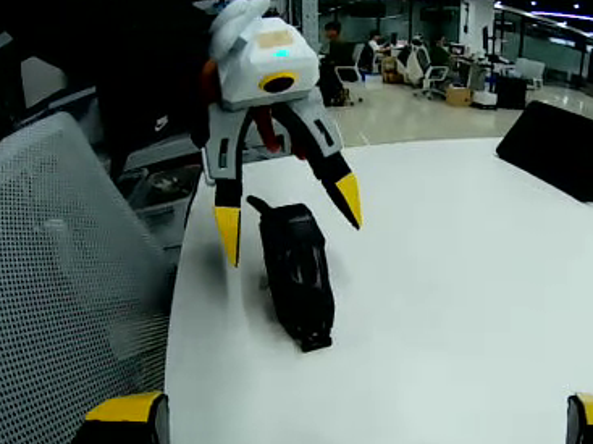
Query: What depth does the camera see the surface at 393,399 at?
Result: ~20.1 cm
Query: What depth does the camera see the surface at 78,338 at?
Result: ~19.9 cm
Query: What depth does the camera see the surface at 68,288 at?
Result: ~20.9 cm
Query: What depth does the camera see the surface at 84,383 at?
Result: ~18.4 cm
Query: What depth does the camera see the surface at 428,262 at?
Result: ~32.4 cm
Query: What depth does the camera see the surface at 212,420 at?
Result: ~20.3 cm
